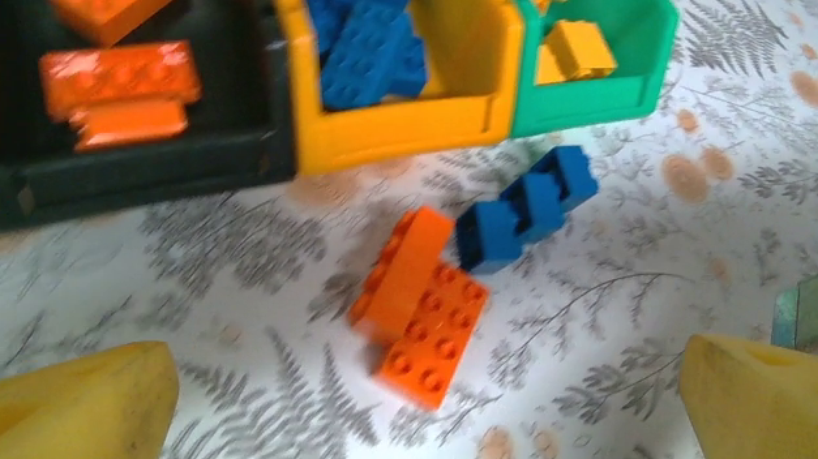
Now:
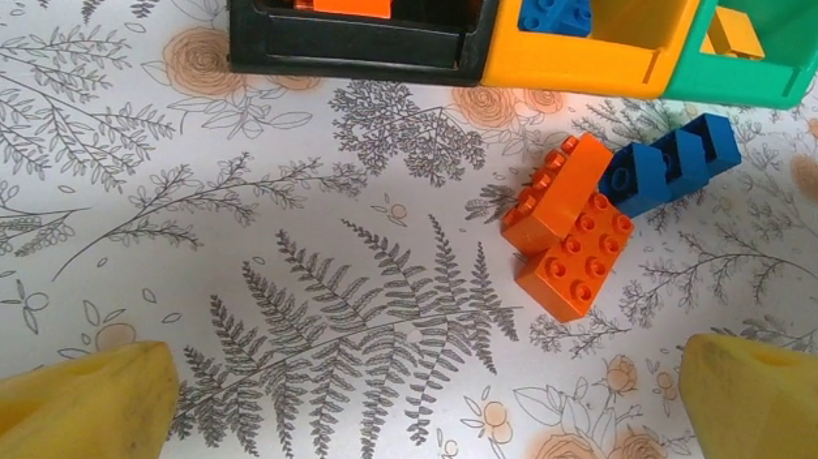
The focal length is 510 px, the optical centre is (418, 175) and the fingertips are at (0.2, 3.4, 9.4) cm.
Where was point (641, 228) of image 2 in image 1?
[506, 281]
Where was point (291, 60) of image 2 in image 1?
[67, 208]
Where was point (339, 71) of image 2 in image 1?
[129, 204]
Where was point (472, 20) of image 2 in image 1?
[269, 119]
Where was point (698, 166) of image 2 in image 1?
[550, 208]
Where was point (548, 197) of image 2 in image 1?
[382, 291]
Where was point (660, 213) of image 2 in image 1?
[527, 257]
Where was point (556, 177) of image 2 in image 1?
[390, 265]
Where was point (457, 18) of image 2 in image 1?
[262, 111]
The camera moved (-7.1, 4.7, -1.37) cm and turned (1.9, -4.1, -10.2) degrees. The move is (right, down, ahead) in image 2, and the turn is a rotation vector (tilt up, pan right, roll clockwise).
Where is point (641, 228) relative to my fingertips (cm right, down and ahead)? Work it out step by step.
Same point in image 1: (506, 281)
Lens distortion: small
With the camera's turn undone = (506, 281) rotated by (-1.9, 4.1, 10.2) degrees = (523, 318)
Shift in x = 523 - 641 = -118 px
Pixels from centre = 523 - 418 = 105 px
Depth = (focal length × move right - pixels from centre × move ahead) / shift = (510 × (-7.1) - 105 × (-1.37)) / (-118) = (-3621 - (-143.85)) / (-118) = -3477.15 / (-118) = 29.5 cm
Right of the camera = (x - centre x) × depth / focal length = (641 - 418) × 29.5 / 510 = 12.9 cm
Down from the camera = (y - centre y) × depth / focal length = (228 - 175) × 29.5 / 510 = 3.1 cm
Offset = (right, down, depth) - fingertips = (12.9, 3.1, 29.5) - (0.2, 3.4, 9.4) = (12.7, -0.3, 20.1) cm
Would the fingertips close on that exact spot? no
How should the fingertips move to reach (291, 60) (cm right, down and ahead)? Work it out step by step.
Same point in image 1: (67, 208)
Lens distortion: small
With the camera's turn undone = (67, 208) rotated by (-1.9, 4.1, 10.2) degrees = (116, 166)
Shift in x = 116 - 291 = -175 px
Pixels from centre = 116 - 418 = -302 px
Depth = (focal length × move right - pixels from centre × move ahead) / shift = (510 × (-7.1) - (-302) × (-1.37)) / (-175) = (-3621 - 413.74) / (-175) = -4034.74 / (-175) = 23.1 cm
Right of the camera = (x - centre x) × depth / focal length = (291 - 418) × 23.1 / 510 = -5.8 cm
Down from the camera = (y - centre y) × depth / focal length = (60 - 175) × 23.1 / 510 = -5.2 cm
Offset = (right, down, depth) - fingertips = (-5.8, -5.2, 23.1) - (0.2, 3.4, 9.4) = (-6.0, -8.6, 13.7) cm
Would the fingertips close on that exact spot? no
